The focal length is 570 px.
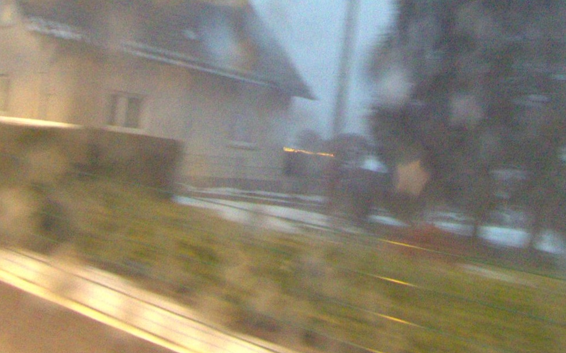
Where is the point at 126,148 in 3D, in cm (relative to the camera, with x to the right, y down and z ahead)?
(-319, -56, 1212)

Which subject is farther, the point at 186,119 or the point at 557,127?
the point at 186,119

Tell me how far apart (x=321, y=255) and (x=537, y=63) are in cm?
1198

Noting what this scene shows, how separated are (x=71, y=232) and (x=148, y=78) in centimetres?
1464

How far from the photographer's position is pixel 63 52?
17.4 meters

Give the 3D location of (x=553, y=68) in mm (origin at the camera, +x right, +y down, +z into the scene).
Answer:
(6963, -2676, 14270)

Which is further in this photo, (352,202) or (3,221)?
(352,202)

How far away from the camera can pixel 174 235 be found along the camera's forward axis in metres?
5.43

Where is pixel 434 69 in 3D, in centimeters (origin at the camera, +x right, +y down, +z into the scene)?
(389, -265, 1447)

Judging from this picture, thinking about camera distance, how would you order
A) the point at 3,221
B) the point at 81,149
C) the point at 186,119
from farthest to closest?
the point at 186,119 > the point at 3,221 > the point at 81,149

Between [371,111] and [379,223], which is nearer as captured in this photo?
[371,111]

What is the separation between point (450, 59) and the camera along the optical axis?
1607 cm

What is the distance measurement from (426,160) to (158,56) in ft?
32.4

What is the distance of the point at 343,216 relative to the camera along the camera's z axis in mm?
18006

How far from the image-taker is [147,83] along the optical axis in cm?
1946

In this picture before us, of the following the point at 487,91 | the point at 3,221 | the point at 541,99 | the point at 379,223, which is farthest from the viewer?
the point at 379,223

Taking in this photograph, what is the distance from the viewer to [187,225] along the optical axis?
557 centimetres

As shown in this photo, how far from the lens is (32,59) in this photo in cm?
1708

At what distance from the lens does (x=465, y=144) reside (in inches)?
485

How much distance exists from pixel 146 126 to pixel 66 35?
3.94m

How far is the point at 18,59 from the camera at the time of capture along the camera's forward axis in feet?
58.0

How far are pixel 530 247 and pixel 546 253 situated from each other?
498mm

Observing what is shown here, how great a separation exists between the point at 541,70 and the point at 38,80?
547 inches
